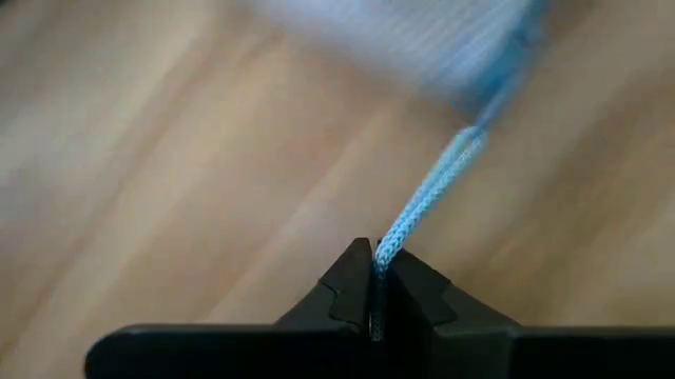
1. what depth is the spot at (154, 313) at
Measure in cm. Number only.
13.9
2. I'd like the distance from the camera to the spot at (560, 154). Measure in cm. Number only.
11.1
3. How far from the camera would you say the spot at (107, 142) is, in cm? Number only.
15.7
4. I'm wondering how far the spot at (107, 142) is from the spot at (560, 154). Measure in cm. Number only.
18.6
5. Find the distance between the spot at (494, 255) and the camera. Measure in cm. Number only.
11.2
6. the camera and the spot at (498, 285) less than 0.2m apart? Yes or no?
Yes
